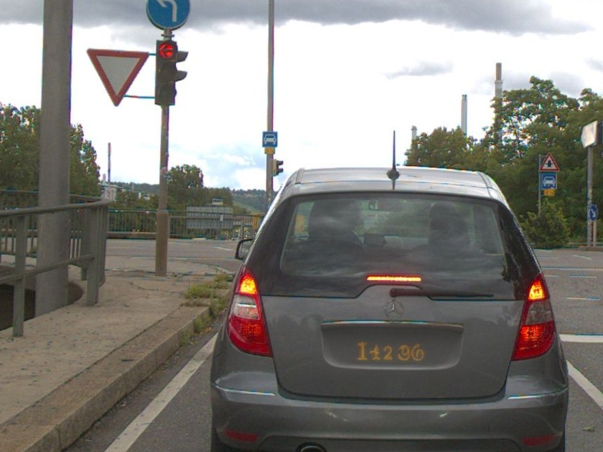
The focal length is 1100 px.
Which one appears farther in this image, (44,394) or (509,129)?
(509,129)

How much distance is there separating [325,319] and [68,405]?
2.18m

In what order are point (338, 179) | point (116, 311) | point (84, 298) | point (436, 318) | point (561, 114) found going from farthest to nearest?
point (561, 114)
point (84, 298)
point (116, 311)
point (338, 179)
point (436, 318)

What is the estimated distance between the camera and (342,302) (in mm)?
5056

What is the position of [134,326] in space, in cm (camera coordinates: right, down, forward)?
(-149, 86, 1019)

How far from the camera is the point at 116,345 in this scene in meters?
8.96

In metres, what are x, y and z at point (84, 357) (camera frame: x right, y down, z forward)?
(-1.58, 0.91, 8.28)

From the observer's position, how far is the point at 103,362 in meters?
8.20

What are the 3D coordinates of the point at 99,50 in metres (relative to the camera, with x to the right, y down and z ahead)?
(-2.72, -2.28, 15.19)

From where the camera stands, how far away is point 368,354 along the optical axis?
16.6 feet

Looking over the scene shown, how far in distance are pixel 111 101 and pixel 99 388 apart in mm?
8196

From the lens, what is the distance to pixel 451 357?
5.01m

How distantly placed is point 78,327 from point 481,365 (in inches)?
230

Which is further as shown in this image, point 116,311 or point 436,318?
point 116,311

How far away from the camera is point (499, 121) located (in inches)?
2877

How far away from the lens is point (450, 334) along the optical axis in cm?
504

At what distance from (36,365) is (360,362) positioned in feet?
11.7

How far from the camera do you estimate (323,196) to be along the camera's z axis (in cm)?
519

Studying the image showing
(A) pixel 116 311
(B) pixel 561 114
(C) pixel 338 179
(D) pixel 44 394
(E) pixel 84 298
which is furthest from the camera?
(B) pixel 561 114

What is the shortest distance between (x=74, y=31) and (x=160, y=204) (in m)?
27.3

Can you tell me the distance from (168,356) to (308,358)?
4.23 metres

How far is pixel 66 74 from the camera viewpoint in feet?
38.5

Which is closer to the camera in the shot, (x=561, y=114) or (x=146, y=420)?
(x=146, y=420)
